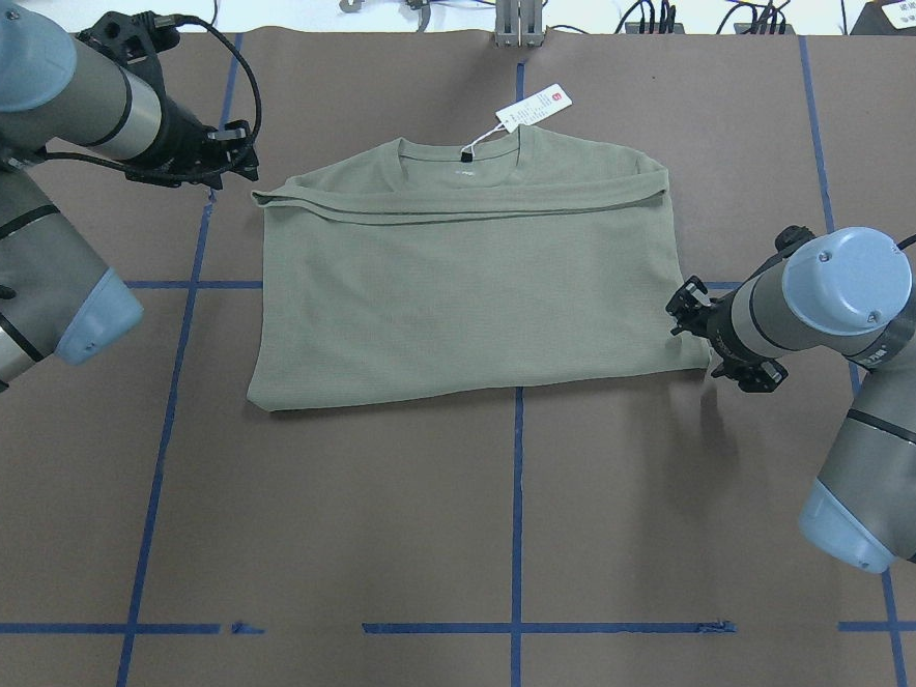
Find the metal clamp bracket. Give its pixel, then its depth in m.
(423, 7), 1.192 m
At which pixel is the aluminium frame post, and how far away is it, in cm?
(517, 23), 99.1 cm
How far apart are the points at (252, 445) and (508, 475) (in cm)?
29.3
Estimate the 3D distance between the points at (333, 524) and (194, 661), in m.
0.188
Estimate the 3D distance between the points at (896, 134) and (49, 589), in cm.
116.3
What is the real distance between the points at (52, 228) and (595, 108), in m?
0.678
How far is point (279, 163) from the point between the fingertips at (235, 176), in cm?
15.3
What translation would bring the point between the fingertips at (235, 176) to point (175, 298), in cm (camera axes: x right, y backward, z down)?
-10.4, -7.3, 13.0
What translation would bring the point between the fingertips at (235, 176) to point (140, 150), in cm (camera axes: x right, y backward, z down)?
-0.3, 19.2, 2.9
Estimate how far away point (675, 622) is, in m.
0.759
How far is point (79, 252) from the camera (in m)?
0.574
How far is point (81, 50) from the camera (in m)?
0.536
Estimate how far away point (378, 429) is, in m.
0.831
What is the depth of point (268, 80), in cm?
99.9
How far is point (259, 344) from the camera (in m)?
0.859
